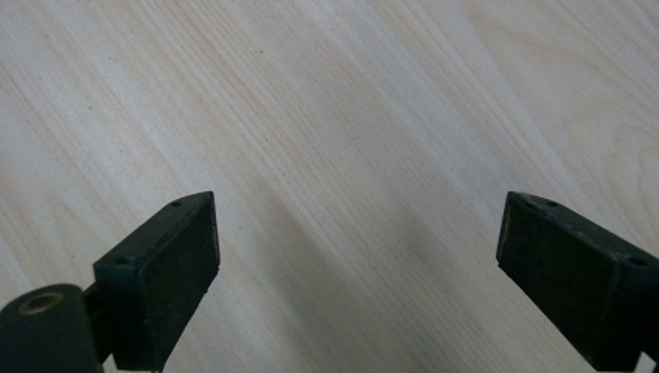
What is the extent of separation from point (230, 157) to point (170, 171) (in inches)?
0.93

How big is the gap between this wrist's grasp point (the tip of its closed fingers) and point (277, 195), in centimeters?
3.3

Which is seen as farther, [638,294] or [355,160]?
[355,160]

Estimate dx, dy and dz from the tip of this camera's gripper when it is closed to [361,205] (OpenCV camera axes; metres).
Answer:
(0.003, 0.001, 0.016)

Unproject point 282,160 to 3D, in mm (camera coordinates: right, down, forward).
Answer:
(-18, -10, 130)

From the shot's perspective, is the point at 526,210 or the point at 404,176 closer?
the point at 526,210

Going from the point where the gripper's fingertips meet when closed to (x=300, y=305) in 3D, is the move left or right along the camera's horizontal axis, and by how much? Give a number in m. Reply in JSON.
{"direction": "left", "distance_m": 0.019}

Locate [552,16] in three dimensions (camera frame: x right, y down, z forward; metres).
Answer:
(0.092, -0.070, 0.138)

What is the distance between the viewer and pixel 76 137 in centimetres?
12.9

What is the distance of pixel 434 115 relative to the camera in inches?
5.23

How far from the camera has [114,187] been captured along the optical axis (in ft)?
0.42

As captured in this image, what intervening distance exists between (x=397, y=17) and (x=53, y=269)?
164mm

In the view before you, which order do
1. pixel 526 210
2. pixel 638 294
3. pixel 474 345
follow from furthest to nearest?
pixel 474 345
pixel 526 210
pixel 638 294

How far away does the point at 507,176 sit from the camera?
13.1 centimetres

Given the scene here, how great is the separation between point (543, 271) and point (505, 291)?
0.181ft

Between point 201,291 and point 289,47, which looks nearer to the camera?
point 201,291

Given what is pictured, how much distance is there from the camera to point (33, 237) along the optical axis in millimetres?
125

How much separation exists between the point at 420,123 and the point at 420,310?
7.1 centimetres

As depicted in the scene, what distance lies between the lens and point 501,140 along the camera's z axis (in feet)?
0.43

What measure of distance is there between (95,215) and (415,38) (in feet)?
0.47

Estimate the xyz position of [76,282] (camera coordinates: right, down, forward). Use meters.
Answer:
(-0.093, 0.035, 0.124)

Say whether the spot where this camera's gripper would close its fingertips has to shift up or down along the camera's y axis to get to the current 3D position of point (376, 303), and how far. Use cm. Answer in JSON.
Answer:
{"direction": "down", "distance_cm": 3.7}

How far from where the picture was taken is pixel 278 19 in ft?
0.45

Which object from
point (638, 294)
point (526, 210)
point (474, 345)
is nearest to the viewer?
point (638, 294)

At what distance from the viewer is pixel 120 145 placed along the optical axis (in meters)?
0.13

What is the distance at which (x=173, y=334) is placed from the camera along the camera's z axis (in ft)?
0.23

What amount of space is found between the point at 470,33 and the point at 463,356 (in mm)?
126
